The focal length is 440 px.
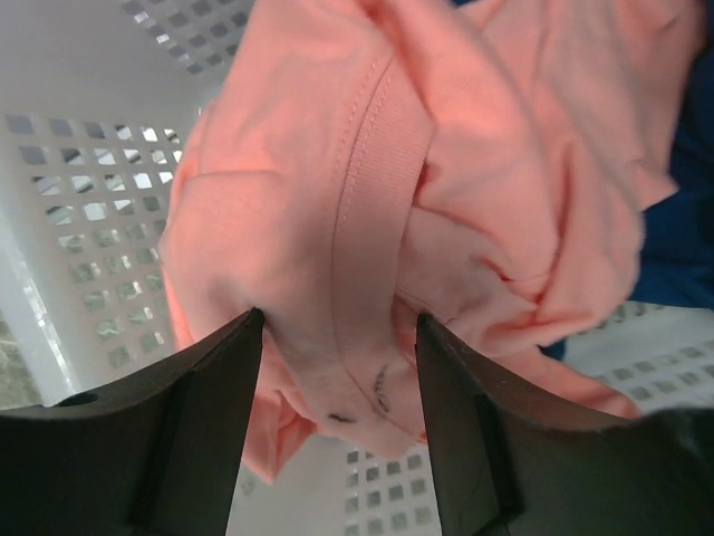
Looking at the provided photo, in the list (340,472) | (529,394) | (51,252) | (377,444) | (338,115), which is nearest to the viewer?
(529,394)

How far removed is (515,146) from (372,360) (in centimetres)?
7.9

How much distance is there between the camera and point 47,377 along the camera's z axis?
0.134 metres

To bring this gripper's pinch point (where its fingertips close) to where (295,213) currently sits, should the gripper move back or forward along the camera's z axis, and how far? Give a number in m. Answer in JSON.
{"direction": "back", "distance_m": 0.029}

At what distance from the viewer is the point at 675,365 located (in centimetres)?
19.1

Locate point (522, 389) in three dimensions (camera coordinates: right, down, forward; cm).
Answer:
(3.3, 2.3, 8.5)

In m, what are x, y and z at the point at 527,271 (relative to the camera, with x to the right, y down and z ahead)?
(0.054, 0.000, 0.136)

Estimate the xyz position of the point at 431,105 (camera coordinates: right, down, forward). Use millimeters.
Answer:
(21, -46, 120)

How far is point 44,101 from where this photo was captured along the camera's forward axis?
14.6 cm

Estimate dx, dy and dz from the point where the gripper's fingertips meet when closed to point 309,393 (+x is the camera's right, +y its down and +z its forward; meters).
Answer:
(-0.010, 0.026, 0.006)

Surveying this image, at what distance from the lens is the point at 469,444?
7.9 cm

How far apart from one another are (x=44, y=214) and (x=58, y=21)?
6.6cm

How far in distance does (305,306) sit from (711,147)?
0.176 metres

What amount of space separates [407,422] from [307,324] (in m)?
0.061

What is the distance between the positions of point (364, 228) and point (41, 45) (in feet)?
0.410

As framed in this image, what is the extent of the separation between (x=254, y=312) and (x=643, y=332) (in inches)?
7.47

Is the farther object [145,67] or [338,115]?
[145,67]

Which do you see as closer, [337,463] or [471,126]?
[471,126]

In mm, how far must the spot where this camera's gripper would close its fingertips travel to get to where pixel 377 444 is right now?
55

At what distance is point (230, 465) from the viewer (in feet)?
0.377

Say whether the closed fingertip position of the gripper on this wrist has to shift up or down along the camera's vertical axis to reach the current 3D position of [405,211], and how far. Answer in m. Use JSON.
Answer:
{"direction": "up", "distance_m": 0.034}

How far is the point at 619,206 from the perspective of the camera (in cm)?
14.0

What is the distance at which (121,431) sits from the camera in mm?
62

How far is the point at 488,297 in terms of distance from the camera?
0.134 meters

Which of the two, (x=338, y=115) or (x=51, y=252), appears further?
(x=51, y=252)

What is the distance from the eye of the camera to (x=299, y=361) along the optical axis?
14.6 cm

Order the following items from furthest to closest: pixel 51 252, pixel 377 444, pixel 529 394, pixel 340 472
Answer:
pixel 340 472, pixel 377 444, pixel 51 252, pixel 529 394
